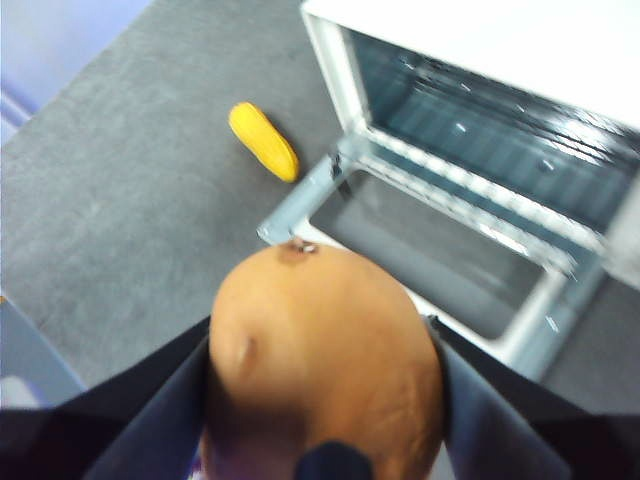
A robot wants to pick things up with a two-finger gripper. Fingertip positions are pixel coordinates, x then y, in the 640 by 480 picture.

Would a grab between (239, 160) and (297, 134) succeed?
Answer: Yes

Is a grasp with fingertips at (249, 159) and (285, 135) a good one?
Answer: Yes

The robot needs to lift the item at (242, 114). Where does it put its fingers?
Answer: [[247, 162], [288, 134]]

